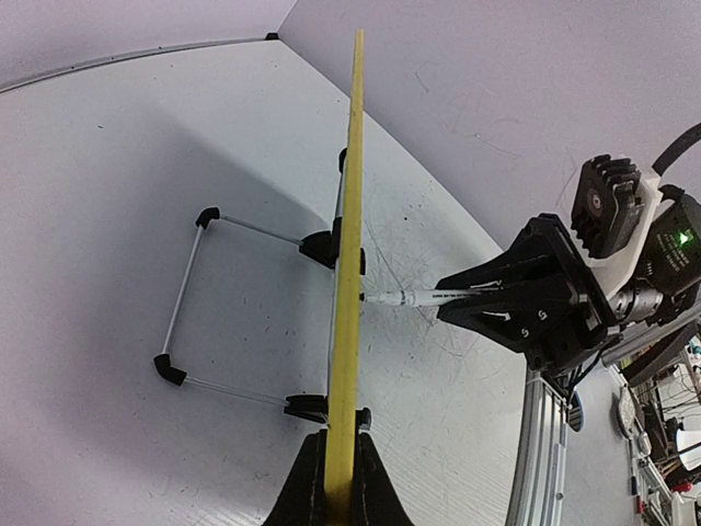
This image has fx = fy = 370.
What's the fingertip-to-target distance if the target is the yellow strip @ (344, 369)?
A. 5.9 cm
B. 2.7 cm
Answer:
B
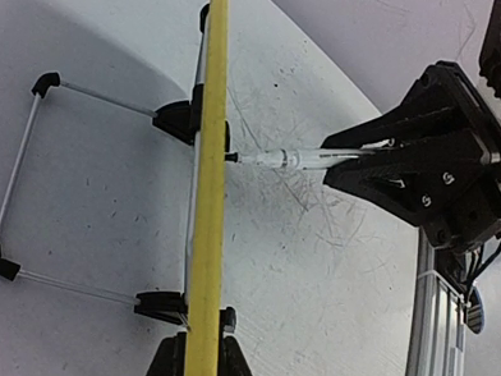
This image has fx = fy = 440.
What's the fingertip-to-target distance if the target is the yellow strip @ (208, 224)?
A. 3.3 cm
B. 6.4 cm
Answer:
A
